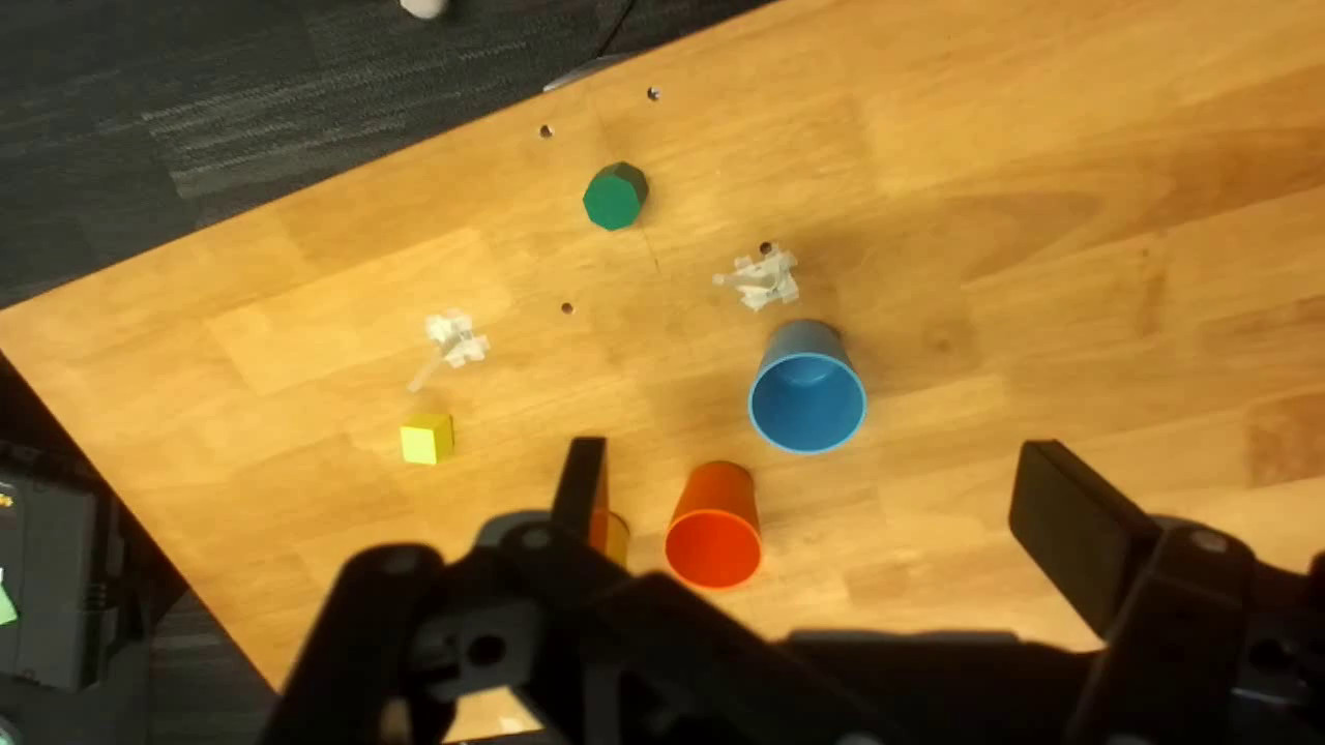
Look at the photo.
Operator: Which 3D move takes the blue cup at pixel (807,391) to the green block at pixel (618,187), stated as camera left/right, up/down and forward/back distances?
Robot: left 13.9 centimeters, up 13.6 centimeters and back 7.6 centimeters
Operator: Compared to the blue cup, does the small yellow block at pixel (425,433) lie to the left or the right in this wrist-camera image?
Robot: left
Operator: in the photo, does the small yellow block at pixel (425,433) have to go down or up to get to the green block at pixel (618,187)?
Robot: up
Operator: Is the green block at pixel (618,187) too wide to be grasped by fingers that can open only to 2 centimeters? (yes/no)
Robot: yes
